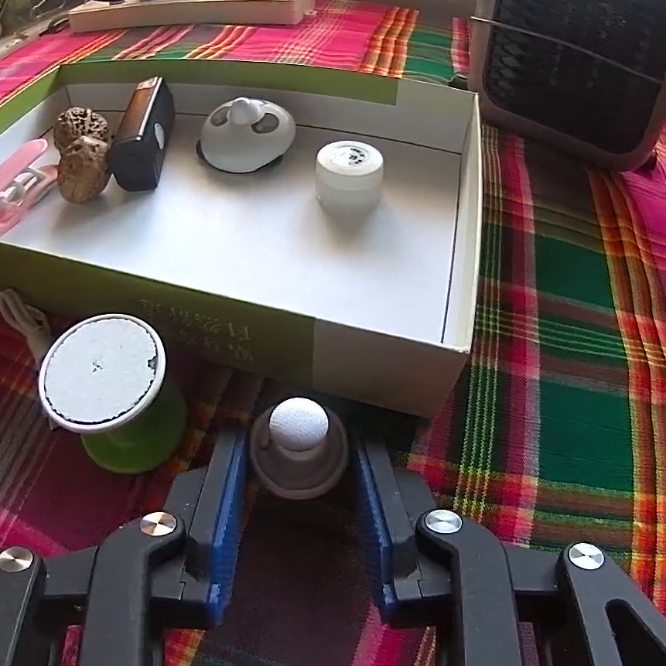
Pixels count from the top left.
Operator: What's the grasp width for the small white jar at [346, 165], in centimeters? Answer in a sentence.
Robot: Edge to edge, the small white jar at [346, 165] spans 2.6 centimeters.
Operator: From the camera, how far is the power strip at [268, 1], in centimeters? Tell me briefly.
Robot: The depth of the power strip at [268, 1] is 34.8 centimeters.
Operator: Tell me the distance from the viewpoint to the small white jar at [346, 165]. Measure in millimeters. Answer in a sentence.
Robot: The small white jar at [346, 165] sits 177 millimeters from the camera.
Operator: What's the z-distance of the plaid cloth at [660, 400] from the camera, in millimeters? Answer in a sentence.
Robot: In this image, the depth of the plaid cloth at [660, 400] is roughly 130 millimeters.
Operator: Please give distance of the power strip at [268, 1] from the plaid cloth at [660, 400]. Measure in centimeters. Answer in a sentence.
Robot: The segment joining the power strip at [268, 1] and the plaid cloth at [660, 400] has a length of 40.0 centimeters.
